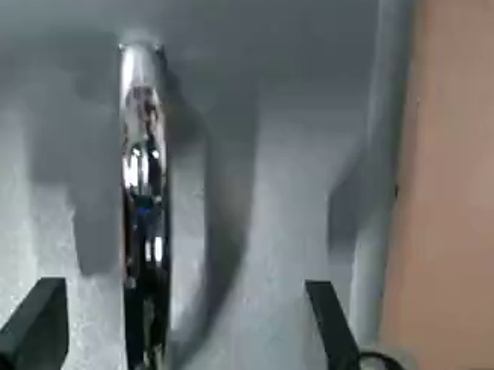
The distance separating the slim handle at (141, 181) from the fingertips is 5 cm.
